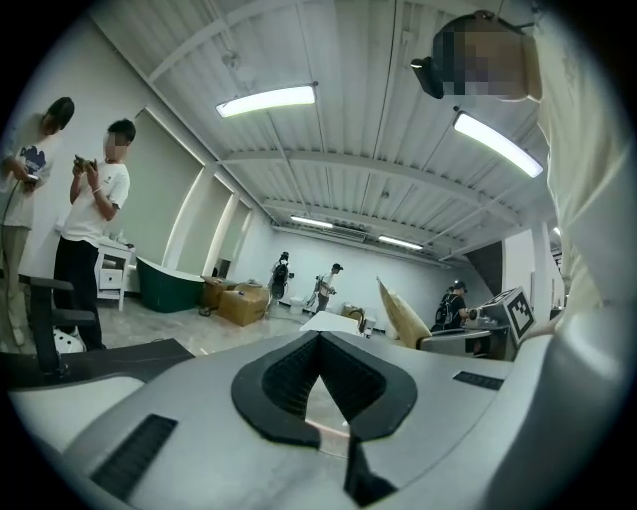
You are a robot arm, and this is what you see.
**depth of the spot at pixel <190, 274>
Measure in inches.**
Maybe 100.2in.

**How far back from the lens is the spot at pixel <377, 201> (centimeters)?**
It's 293.3cm away.

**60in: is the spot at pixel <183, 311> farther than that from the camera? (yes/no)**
Yes.

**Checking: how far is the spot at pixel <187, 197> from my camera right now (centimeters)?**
Its depth is about 225.7cm.

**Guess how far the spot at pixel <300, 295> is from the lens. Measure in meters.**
The depth is 4.999m.

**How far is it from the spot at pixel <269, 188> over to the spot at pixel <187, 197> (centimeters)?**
Roughly 195.3cm.

